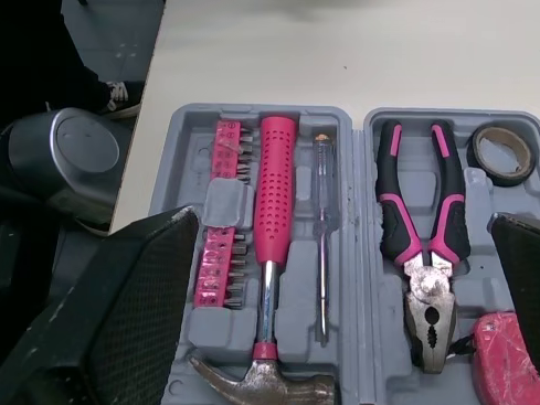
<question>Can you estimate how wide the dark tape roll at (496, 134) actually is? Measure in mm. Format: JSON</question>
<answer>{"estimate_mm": 42}</answer>
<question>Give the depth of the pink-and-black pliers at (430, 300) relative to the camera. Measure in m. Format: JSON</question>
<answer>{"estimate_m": 0.223}</answer>
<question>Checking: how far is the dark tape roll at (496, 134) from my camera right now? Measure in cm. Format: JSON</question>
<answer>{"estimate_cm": 28.2}</answer>
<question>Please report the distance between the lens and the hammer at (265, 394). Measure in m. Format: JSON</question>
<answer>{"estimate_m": 0.200}</answer>
